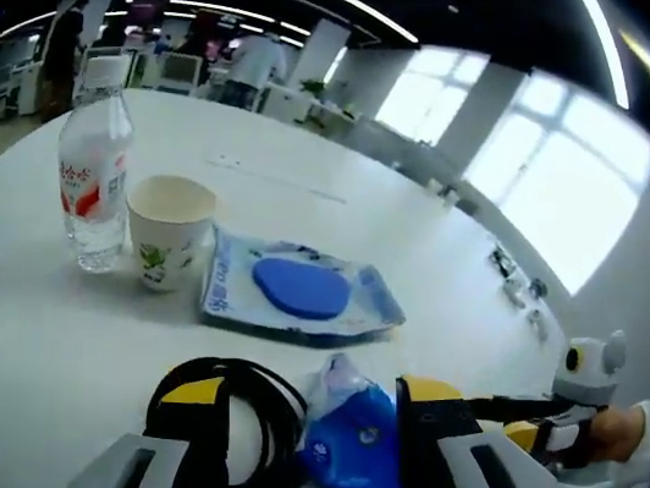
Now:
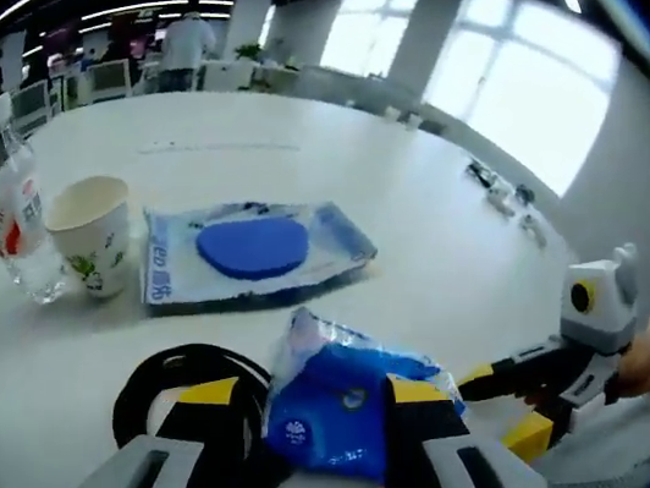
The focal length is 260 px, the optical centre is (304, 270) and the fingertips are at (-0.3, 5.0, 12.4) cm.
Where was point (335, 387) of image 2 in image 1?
[356, 422]
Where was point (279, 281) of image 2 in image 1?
[321, 325]
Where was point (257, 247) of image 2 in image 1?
[305, 289]
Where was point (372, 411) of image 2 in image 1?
[381, 448]
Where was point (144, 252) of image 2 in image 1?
[209, 264]
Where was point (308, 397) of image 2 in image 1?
[333, 427]
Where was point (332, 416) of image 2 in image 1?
[349, 445]
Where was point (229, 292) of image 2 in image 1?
[277, 323]
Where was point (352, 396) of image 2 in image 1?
[367, 433]
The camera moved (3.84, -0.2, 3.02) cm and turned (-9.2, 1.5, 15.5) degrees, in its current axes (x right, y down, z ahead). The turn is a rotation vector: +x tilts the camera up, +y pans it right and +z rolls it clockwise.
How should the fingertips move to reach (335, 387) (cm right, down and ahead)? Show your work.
Match in image 1: (356, 422)
Lens distortion: too large to triangulate
Estimated depth ≈ 13.0 cm
Right of the camera ≈ 1.7 cm
Down from the camera ≈ 6.3 cm
Offset = (right, down, depth) − fingertips = (1.7, 6.3, 13.0) − (-0.3, 5.0, 12.4) = (2.0, 1.3, 0.6) cm
Would the fingertips close on that exact spot? maybe
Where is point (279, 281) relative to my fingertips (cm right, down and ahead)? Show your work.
Match in image 1: (321, 325)
Lens distortion: small
Without the rotation = (321, 325) rotated by (9.2, -1.5, -15.5) degrees = (322, 277)
Shift in x = 322 − 279 = 43 px
Pixels from centre = 322 − 304 = 18 px
Depth = (focal length × move right − pixels from centre × move ahead) / shift = (260 × 3.84 − 18 × 3.02) / 43 = (998.4 − 54.36) / 43 = 944.04 / 43 = 22.0 cm
Right of the camera = (x − centre x) × depth / focal length = (279 − 304) × 22.0 / 260 = -2.1 cm
Down from the camera = (y − centre y) × depth / focal length = (281 − 270) × 22.0 / 260 = 0.9 cm
Offset = (right, down, depth) − fingertips = (-2.1, 0.9, 22.0) − (-0.3, 5.0, 12.4) = (-1.8, -4.1, 9.6) cm
Would the fingertips close on that exact spot? no
